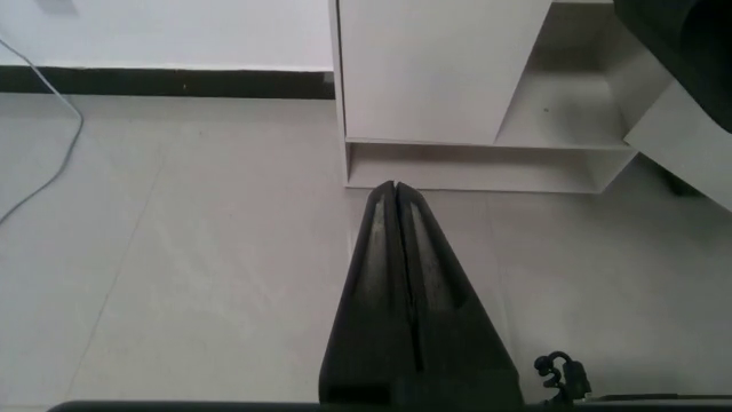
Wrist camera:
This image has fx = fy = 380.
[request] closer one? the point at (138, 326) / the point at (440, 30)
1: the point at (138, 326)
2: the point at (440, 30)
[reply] 2
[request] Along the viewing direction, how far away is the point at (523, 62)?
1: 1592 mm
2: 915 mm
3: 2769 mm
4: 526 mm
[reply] 4
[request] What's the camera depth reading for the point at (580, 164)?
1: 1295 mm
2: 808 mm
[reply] 2
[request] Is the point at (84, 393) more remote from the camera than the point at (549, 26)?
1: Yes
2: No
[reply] 2
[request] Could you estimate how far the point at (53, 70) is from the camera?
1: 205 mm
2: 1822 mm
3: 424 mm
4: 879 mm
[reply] 4
